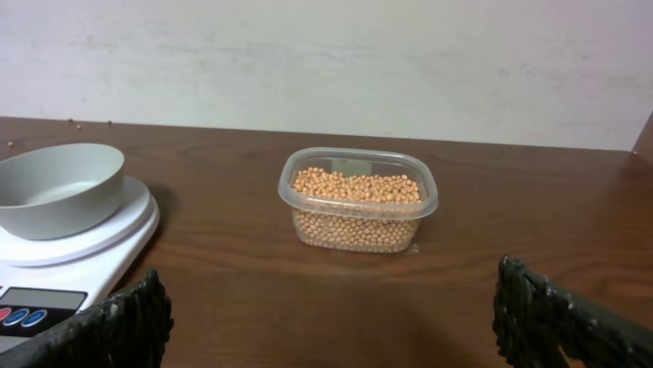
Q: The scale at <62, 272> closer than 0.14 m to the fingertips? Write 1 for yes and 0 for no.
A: 0
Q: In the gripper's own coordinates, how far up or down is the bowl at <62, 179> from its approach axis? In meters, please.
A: down by 0.072 m
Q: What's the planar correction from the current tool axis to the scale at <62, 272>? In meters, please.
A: left by 0.226 m, then down by 0.117 m
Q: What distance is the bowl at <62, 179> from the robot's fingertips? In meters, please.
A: 0.382 m
